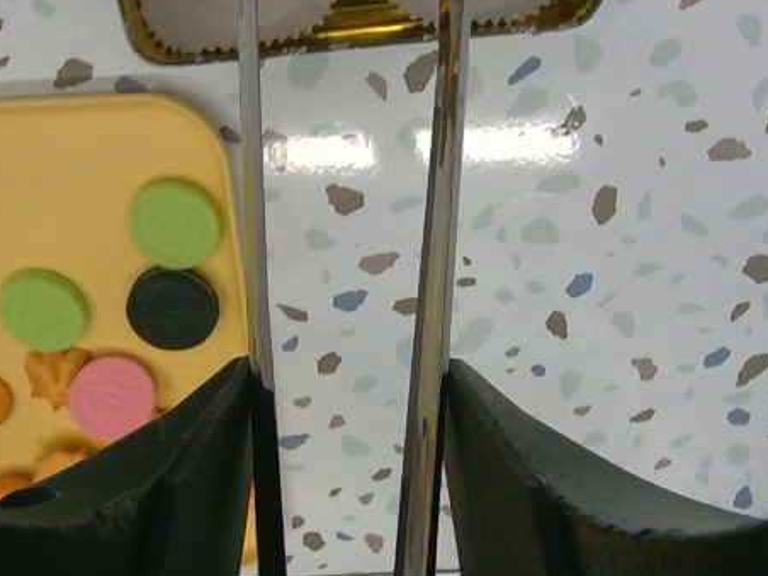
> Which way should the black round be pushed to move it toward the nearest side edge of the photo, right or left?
left
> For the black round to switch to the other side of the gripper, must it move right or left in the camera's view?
right
